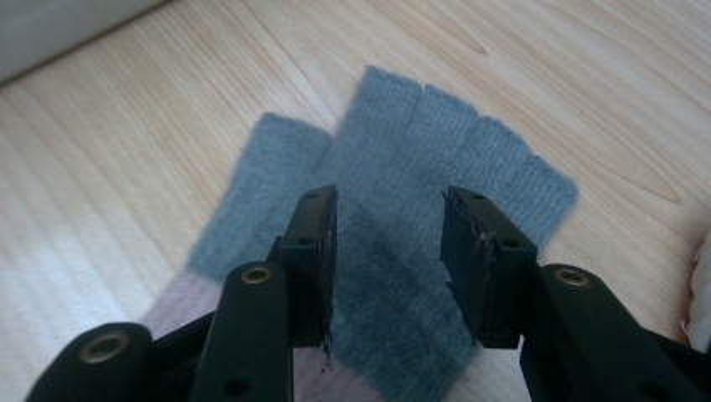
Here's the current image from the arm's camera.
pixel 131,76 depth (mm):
149
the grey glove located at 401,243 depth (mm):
105
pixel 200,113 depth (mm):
144
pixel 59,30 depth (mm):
140
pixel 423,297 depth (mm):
100
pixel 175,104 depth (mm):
145
